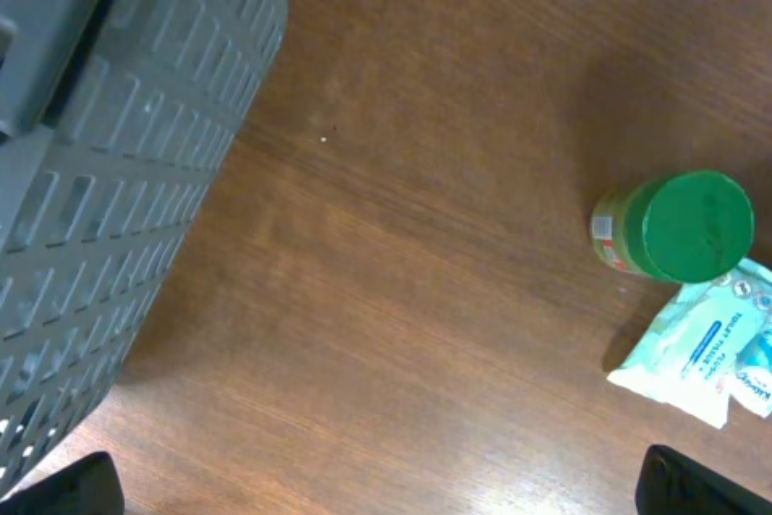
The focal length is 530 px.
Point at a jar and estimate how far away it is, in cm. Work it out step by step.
Pixel: (682, 227)
Endpoints: (660, 180), (687, 281)
Apparent size = √((687 − 660)² + (281 − 180)²) = 105 px
Physical size ≈ 6.2 cm
Depth = focal length × physical size ÷ apparent size = 530 × 6.2 ÷ 105 = 31.3 cm
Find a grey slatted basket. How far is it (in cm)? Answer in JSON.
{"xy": [42, 211], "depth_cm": 16.5}
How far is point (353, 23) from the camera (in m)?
0.371
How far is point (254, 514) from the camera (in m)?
0.418
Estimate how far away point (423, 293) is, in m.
0.394
